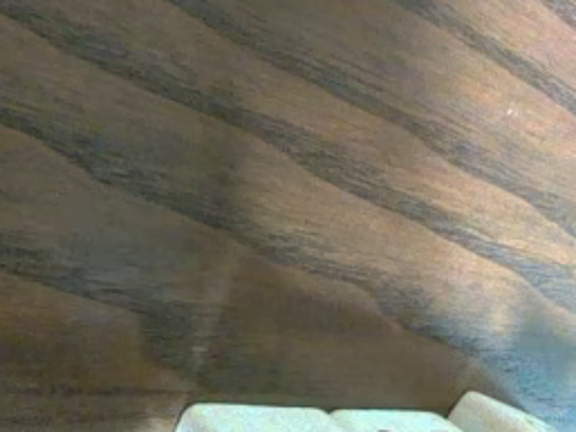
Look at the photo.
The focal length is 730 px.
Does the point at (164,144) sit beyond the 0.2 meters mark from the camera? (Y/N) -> N
